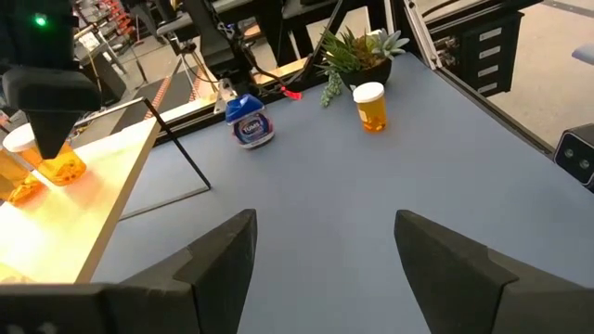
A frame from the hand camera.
tool-frame up/down offset to the white cap at <368, 92>:
up by 0.5 inches
the white cap at <368, 92> offset left or right:
right by 3.6 inches
